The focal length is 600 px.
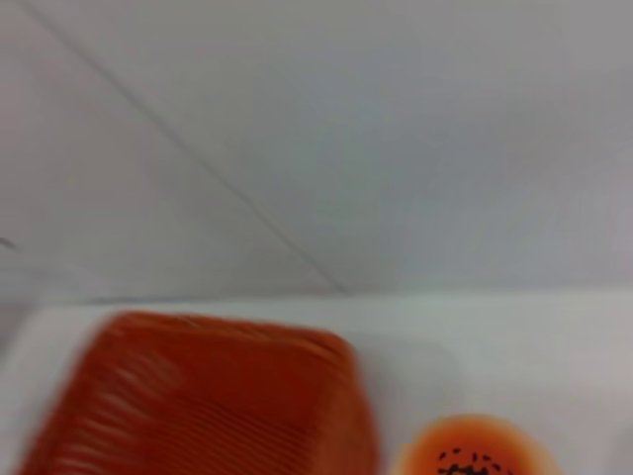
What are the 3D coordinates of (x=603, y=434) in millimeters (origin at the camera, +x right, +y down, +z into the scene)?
(181, 126, 390)

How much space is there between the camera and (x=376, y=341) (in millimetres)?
502

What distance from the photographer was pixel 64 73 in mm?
345

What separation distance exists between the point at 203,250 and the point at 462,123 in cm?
25.0

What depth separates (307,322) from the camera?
52.4 centimetres

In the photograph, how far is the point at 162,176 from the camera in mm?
408

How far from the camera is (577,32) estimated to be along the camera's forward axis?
0.854 feet

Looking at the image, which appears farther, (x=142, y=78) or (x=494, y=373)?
(x=494, y=373)

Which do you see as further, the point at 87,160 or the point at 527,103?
the point at 87,160

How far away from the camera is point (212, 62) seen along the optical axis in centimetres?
31.1

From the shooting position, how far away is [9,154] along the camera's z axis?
1.428 feet

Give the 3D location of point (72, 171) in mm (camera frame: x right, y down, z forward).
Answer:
(-179, -48, 432)

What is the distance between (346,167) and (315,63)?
0.262 feet

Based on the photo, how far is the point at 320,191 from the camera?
1.276ft

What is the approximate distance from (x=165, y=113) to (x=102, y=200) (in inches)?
5.35

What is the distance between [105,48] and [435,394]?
330 mm

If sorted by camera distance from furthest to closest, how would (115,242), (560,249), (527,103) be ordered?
(115,242) → (560,249) → (527,103)

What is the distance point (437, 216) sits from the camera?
0.390 meters

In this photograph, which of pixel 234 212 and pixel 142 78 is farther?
pixel 234 212

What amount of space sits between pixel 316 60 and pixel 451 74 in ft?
0.216

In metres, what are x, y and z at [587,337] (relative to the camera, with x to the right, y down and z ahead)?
(0.187, 0.070, 0.426)

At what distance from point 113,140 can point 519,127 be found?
0.248 metres

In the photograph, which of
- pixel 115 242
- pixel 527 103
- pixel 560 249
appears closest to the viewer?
pixel 527 103
